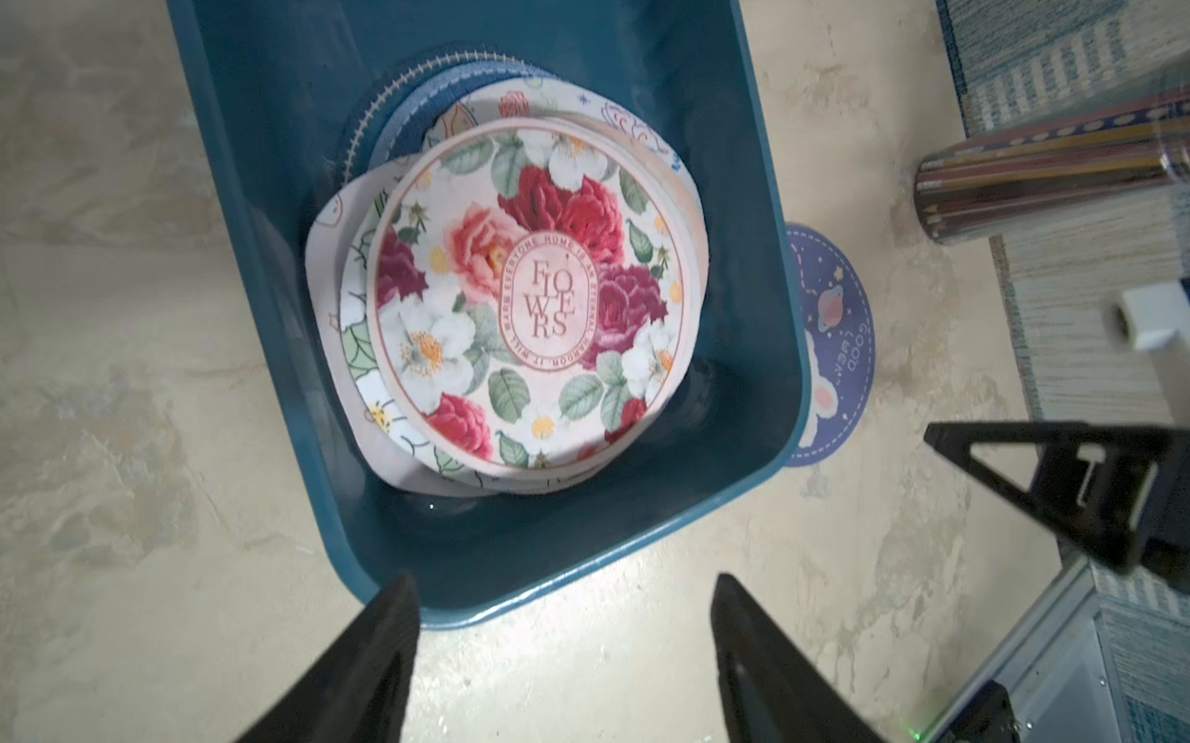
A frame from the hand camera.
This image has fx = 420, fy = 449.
Prompt: the floral coaster near (527, 290), width
I need it in centimetres. A rough figure will do. Tell me briefly.
Response: Width-wise, the floral coaster near (527, 290) comes in at 17 cm.

Prompt: Could you work out the distance between the floral coaster near (527, 290) and the purple rabbit coaster near (834, 341) (centimetres)? A rough figure will do. Answer in a sentence.
Response: The Euclidean distance from the floral coaster near (527, 290) to the purple rabbit coaster near (834, 341) measures 25 cm.

Prompt: Say the depth of the floral coaster near (527, 290). I need it in centimetres. A rough figure will do. Answer in a sentence.
Response: Along the camera's viewing axis, the floral coaster near (527, 290) is 22 cm out.

